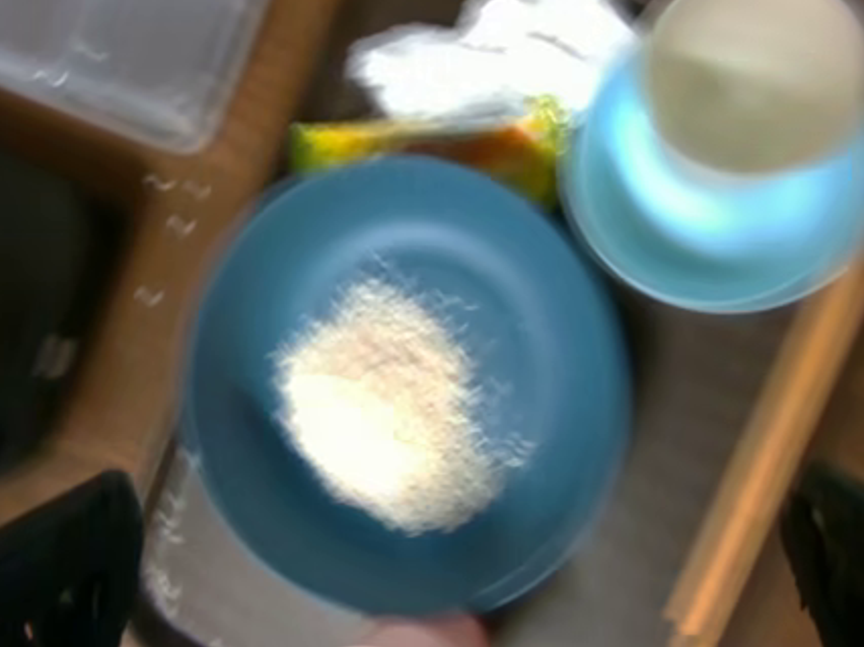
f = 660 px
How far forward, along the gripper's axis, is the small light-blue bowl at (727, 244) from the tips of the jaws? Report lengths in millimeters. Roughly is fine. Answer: about 211 mm
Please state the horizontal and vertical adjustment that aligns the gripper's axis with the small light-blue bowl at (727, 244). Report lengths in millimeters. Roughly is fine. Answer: 125 mm right / 38 mm down
